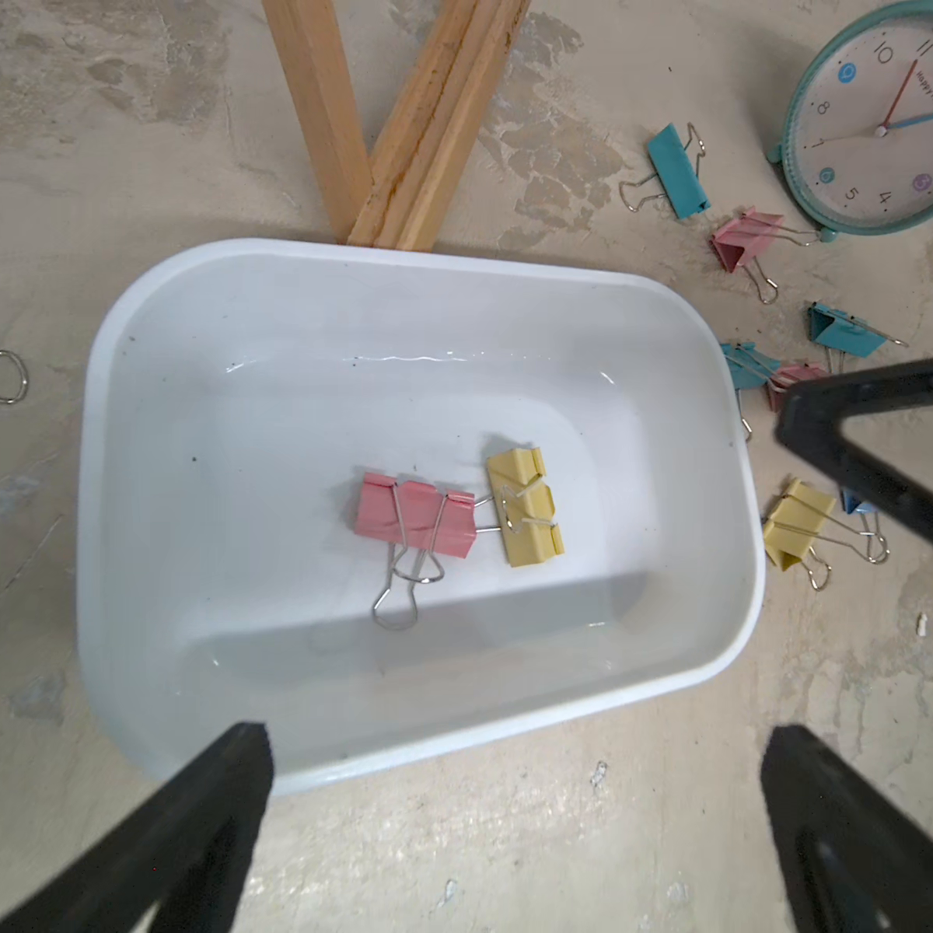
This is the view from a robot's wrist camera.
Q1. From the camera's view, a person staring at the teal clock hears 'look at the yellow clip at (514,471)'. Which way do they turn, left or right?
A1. left

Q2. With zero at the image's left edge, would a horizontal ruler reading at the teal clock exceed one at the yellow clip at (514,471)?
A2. yes

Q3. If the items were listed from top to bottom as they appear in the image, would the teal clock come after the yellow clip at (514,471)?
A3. no

